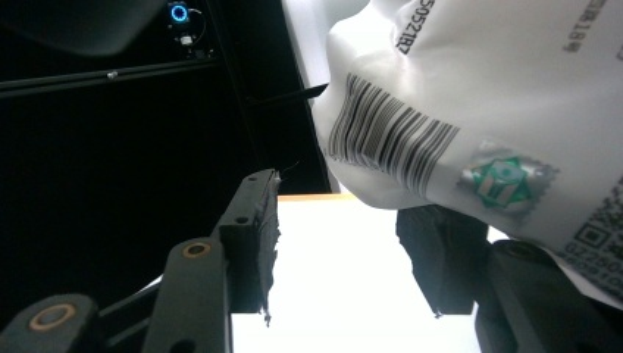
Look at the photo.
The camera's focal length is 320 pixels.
(1) From where this photo was taken, how far away is the surface at x=68, y=272?
(A) 62 in
(B) 35 in
Solution: B
(2) Distance of the surface at x=175, y=69 from the lens?
(A) 45 in
(B) 82 in
Solution: A
(3) Checking: how far is the surface at x=237, y=59 from my camera right now?
(A) 8 in
(B) 15 in
(C) 51 in
(D) 28 in
Solution: C
(4) Of the surface at x=40, y=115 and the surface at x=431, y=234, which has the smaller depth?
(A) the surface at x=40, y=115
(B) the surface at x=431, y=234
Solution: B
(5) The surface at x=35, y=290 or the surface at x=388, y=280: which one is farther away from the camera?
(A) the surface at x=388, y=280
(B) the surface at x=35, y=290
Solution: B
(6) Between the surface at x=388, y=280 and the surface at x=68, y=272, what's the distance?
(A) 22 in
(B) 69 in
(C) 39 in
Solution: C
(7) Tell me how far it is between the surface at x=35, y=290 and the surface at x=175, y=69.
(A) 17 in
(B) 31 in
Solution: B
